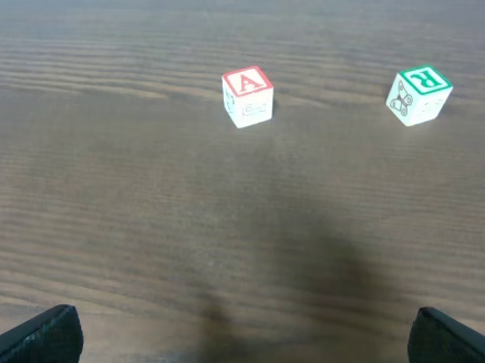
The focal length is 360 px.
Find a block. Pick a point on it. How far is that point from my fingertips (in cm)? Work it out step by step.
Where the fingertips would meet: pixel (238, 325), depth: about 9.5 cm
Block: pixel (422, 87), depth: about 25.5 cm
Ahead = object depth - fingertip depth = 25.5 - 9.5 = 16.0 cm
Right of the fingertips: about 13.0 cm
Down from the fingertips: about -11.3 cm
Straight-line distance = sqrt(ahead^2 + right^2 + down^2) = sqrt(16.0^2 + 13.0^2 + (-11.3)^2) = 23.5 cm
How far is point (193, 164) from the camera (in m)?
0.257
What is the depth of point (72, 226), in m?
0.229
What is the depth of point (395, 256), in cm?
21.4
